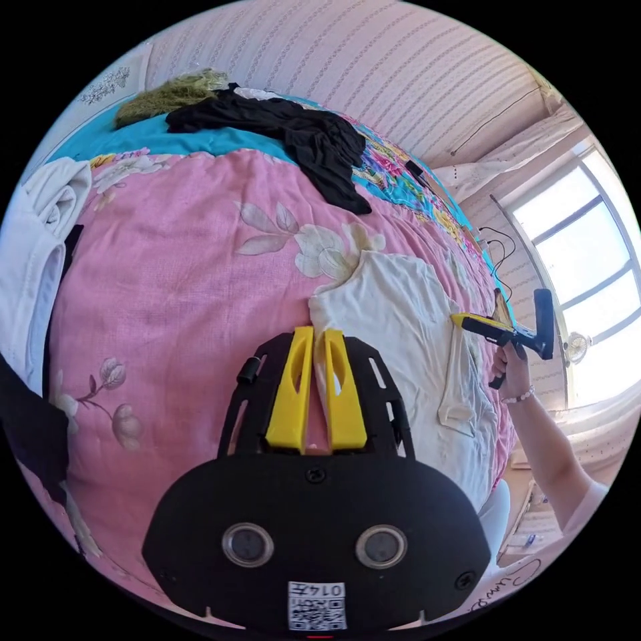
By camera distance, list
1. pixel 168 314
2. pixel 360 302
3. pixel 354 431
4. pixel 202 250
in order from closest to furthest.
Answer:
pixel 354 431 < pixel 168 314 < pixel 202 250 < pixel 360 302

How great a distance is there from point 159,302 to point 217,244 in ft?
0.217

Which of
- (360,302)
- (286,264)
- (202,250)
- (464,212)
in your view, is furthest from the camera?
(464,212)

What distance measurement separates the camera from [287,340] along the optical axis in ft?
0.348

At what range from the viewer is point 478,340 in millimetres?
331

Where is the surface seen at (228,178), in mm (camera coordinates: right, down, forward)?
(-109, -173, 163)

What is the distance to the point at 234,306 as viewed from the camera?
132mm

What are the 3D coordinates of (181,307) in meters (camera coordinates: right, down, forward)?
(-0.100, -0.014, 0.112)

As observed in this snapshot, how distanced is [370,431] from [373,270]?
0.601ft

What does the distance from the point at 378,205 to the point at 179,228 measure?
12.92 inches

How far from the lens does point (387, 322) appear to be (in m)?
0.209

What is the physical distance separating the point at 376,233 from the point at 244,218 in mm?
175

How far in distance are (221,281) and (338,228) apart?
0.154m

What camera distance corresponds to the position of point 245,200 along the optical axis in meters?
0.158

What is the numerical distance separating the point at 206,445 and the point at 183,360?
5.9cm

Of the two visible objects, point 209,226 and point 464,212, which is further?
point 464,212

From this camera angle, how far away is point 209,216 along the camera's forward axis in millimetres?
138

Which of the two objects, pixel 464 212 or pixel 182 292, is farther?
pixel 464 212

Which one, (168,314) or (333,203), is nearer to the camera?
(168,314)

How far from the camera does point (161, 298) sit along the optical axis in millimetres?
106

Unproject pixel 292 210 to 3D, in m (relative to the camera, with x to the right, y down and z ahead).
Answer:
(-0.032, -0.130, 0.185)

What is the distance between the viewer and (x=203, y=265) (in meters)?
0.126

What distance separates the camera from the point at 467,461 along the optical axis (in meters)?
0.211
